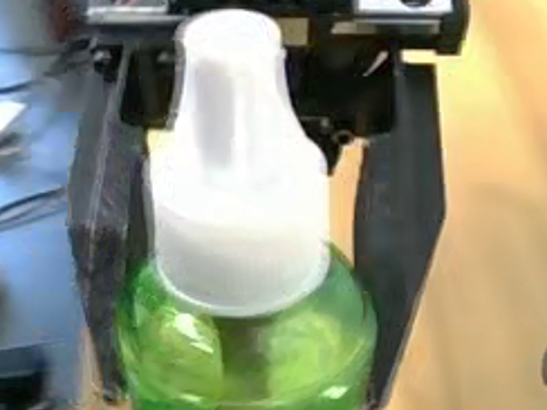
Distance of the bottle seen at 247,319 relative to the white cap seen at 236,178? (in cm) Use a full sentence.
Between the white cap seen at 236,178 and the bottle seen at 247,319, the distance is 2.3 cm.
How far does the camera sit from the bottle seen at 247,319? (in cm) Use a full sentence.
The z-distance from the camera to the bottle seen at 247,319 is 12.9 cm.
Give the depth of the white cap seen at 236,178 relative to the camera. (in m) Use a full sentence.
Looking through the camera, the white cap seen at 236,178 is about 0.117 m away.
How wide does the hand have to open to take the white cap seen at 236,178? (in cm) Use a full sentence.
The real width of the white cap seen at 236,178 is roughly 2.4 cm.
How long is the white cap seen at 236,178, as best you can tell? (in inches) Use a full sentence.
The object referred to as the white cap seen at 236,178 is roughly 1.6 in long.
